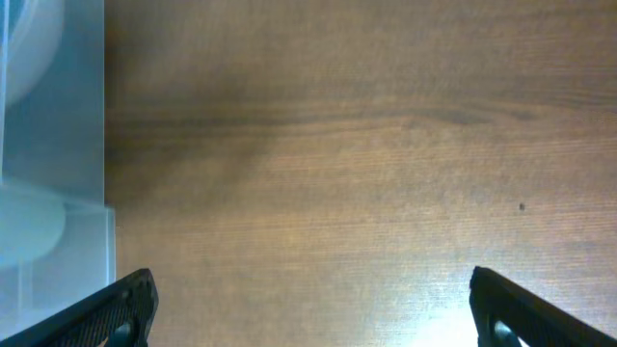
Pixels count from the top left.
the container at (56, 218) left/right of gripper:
left
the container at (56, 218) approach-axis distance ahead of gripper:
9.2 cm
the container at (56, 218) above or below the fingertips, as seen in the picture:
above
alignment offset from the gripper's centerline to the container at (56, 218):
15.7 cm left / 3.6 cm down
